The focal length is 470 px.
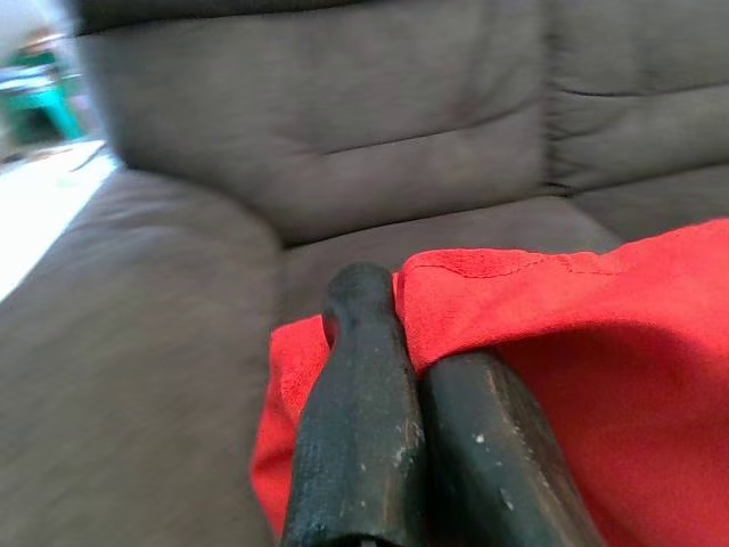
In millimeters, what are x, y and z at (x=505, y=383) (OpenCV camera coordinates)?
(18, 15, 62)

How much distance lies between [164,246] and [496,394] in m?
0.51

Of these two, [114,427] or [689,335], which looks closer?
[689,335]

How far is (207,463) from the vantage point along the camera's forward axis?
345 millimetres

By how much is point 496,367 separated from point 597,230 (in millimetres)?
719

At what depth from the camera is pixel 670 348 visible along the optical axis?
0.07 m

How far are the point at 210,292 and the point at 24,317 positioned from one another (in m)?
0.16

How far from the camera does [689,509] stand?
80mm

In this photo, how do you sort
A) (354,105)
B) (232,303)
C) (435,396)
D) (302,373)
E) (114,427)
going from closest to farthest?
(435,396), (302,373), (114,427), (232,303), (354,105)

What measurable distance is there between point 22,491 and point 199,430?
0.366ft

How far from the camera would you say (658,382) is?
0.240ft

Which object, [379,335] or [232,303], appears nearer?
[379,335]

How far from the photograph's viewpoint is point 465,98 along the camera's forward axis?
2.227 feet

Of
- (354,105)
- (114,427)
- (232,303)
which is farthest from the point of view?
(354,105)

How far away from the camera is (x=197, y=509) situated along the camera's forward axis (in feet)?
1.05

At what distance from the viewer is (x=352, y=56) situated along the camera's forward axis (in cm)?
62.9

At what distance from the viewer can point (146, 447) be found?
1.077 feet

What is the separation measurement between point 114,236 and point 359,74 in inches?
14.79

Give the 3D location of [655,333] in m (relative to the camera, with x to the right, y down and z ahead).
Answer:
(0.043, 0.009, 0.068)

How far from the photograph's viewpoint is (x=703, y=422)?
0.07m

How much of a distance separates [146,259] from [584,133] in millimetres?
692

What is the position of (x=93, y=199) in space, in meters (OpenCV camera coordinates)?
(-0.372, -0.099, 0.630)

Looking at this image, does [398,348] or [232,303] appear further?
[232,303]
